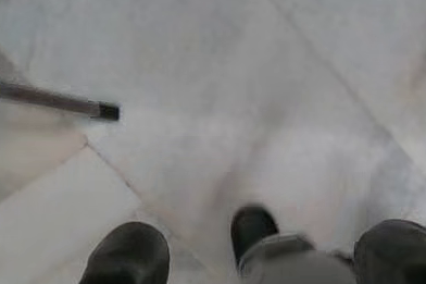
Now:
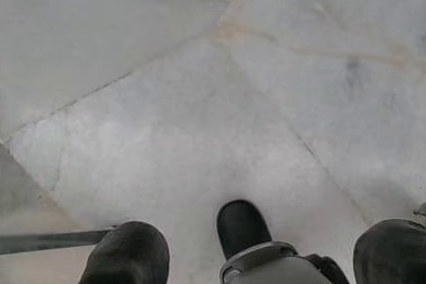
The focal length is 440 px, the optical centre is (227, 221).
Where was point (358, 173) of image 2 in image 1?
[340, 44]
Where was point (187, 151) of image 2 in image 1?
[165, 26]
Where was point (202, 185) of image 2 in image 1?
[182, 61]
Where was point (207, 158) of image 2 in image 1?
[185, 32]
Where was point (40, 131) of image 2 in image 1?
[13, 8]
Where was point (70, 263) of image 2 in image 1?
[46, 147]
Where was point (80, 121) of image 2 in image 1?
out of view
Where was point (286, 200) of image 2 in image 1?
[268, 74]
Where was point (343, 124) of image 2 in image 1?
out of view
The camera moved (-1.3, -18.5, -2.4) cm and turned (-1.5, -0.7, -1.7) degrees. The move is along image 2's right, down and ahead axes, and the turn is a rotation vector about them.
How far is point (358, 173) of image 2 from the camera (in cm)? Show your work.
Same point in image 1: (340, 44)
Lens distortion: small
Corrected for the turn = (340, 44) rotated by (1.5, 0.7, 1.7) degrees = (352, 33)
Disparity in y = 33 - 173 = -140 px
Pixels from centre = 33 - 221 = -188 px
Depth = (focal length * move down - pixels from centre * move ahead) / disparity = (440 * (-18.5) - (-188) * (-2.4)) / (-140) = (-8140 - 451.2) / (-140) = -8591.2 / (-140) = 61.4 cm
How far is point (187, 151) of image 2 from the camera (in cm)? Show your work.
Same point in image 1: (165, 26)
Lens distortion: small
Corrected for the turn = (165, 26) rotated by (1.5, 0.7, 1.7) degrees = (176, 11)
Disparity in y = 11 - 151 = -140 px
Pixels from centre = 11 - 221 = -210 px
Depth = (focal length * move down - pixels from centre * move ahead) / disparity = (440 * (-18.5) - (-210) * (-2.4)) / (-140) = (-8140 - 504) / (-140) = -8644 / (-140) = 61.7 cm
